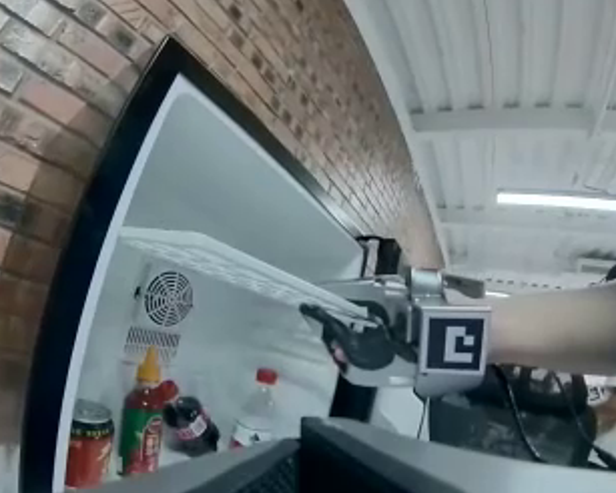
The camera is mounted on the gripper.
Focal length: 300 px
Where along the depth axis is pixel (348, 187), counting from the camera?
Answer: roughly 126.1 centimetres
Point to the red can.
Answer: (89, 445)
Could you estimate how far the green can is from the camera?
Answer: no green can in this image
